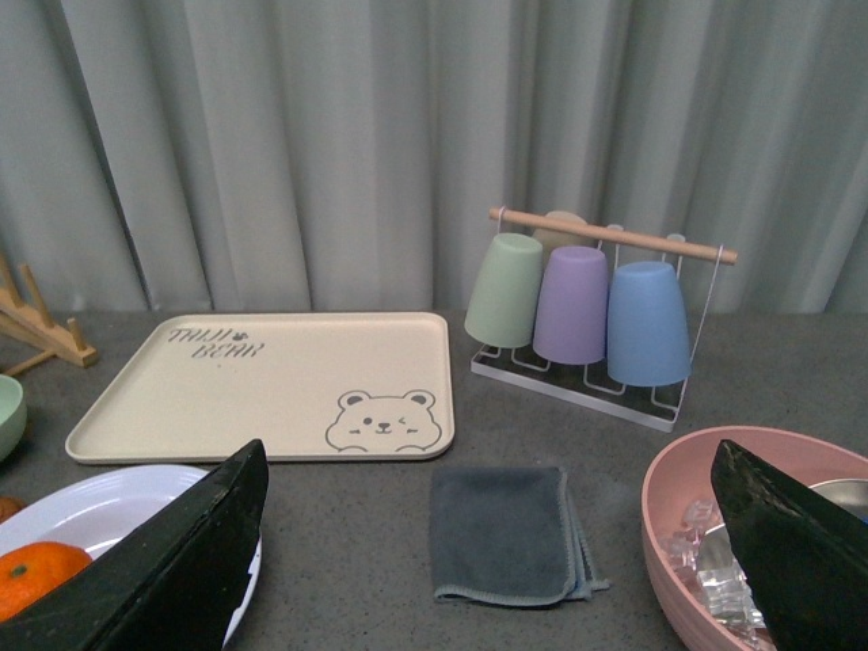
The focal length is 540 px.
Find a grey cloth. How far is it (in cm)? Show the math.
Location: (505, 533)
Endpoints: (429, 537), (583, 537)
Size in pixels = 583 - 429 = 154 px
True size ≈ 12.3 cm
Distance from the camera = focal length · true size / size in pixels = 540 · 12.3 / 154 = 43.1 cm
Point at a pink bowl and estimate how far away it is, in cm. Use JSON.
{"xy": [678, 530], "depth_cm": 40.2}
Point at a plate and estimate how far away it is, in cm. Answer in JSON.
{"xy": [95, 503], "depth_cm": 43.4}
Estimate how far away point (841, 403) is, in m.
0.590
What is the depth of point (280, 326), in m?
0.740
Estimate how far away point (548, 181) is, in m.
0.710
